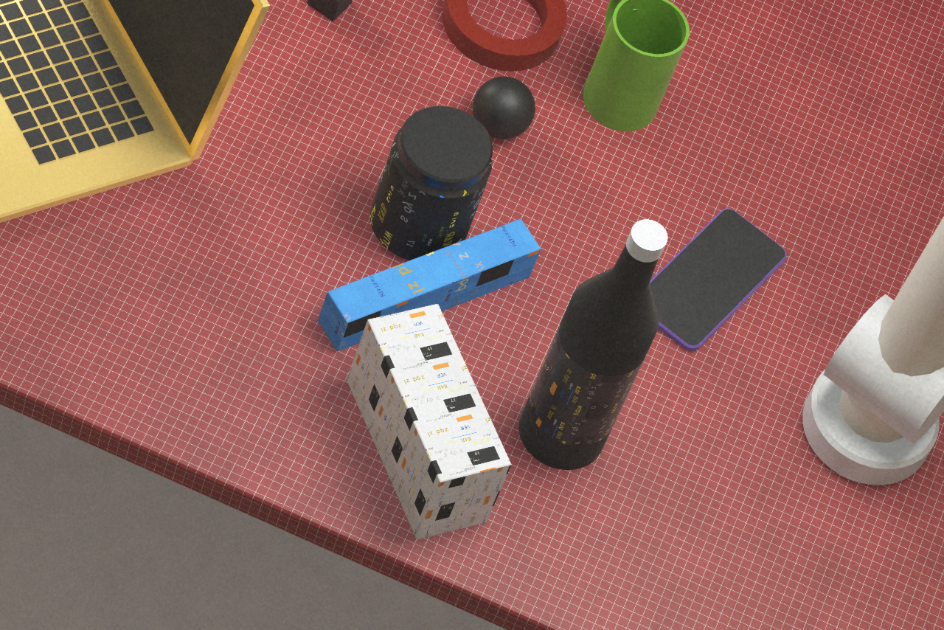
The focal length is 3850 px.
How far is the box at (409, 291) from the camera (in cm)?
343.3
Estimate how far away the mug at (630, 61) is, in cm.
345.5
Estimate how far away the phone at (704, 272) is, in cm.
352.1
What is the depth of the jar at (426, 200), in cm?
350.7
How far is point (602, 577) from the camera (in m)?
3.25
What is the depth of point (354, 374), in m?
3.28
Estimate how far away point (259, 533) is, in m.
4.08
